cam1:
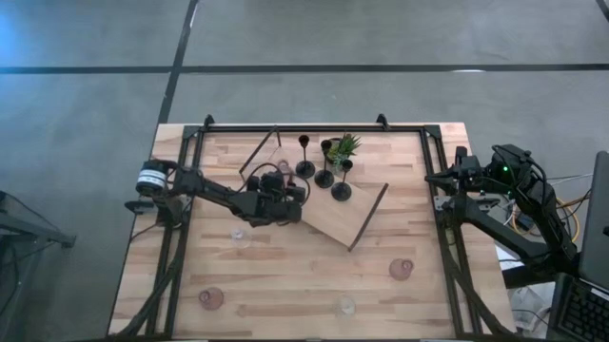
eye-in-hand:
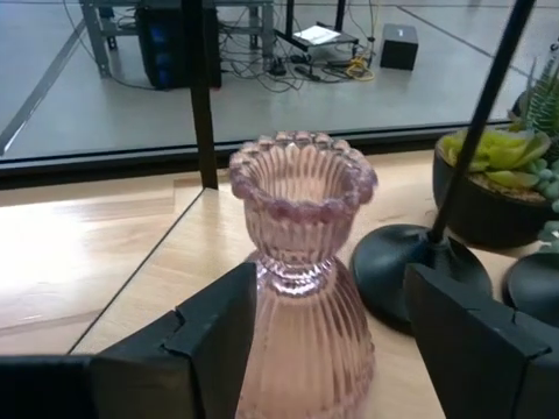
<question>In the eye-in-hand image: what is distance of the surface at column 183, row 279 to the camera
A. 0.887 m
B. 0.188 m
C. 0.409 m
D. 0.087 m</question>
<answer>B.</answer>
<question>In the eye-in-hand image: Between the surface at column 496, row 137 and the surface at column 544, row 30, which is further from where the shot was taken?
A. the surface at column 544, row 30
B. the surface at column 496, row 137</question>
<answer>A.</answer>
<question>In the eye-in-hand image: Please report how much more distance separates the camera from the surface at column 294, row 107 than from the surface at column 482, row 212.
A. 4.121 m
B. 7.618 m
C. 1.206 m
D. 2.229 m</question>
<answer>D.</answer>
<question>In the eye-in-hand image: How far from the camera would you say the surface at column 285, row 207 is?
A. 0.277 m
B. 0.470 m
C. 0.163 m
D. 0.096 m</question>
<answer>D.</answer>
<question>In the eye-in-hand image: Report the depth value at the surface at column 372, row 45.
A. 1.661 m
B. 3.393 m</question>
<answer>B.</answer>
